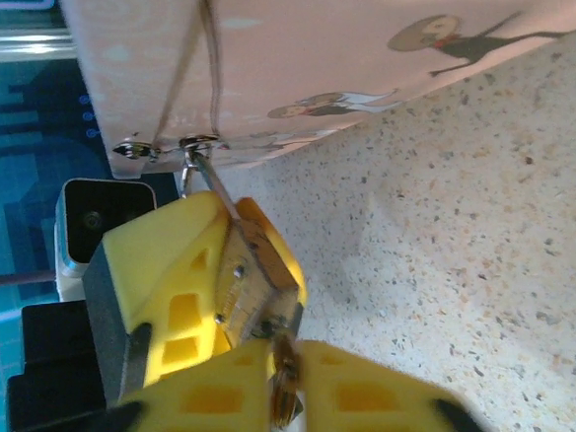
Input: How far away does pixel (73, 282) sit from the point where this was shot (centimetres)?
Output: 16.9 cm
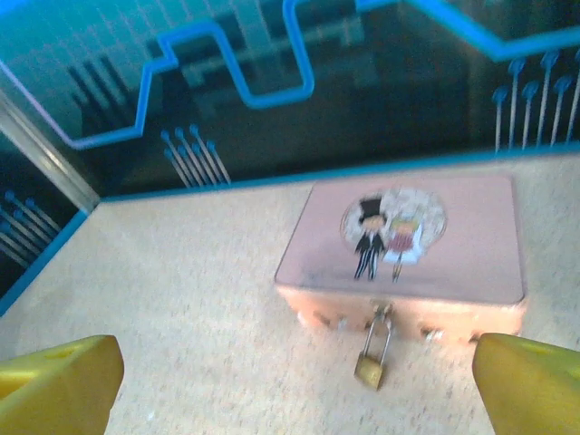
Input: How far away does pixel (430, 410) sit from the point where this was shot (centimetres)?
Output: 33.2 cm
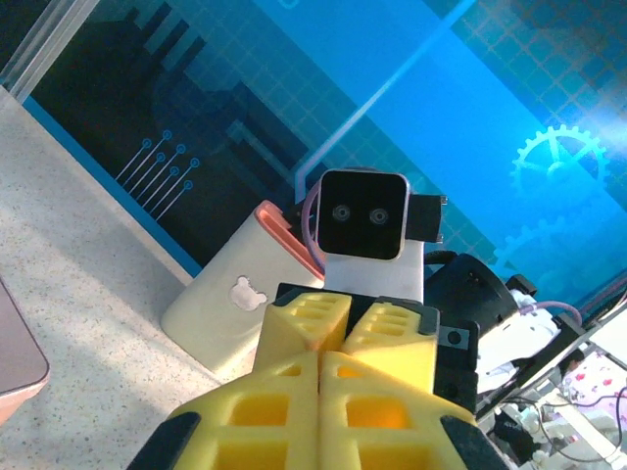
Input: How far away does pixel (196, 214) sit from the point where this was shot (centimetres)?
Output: 71.8 cm
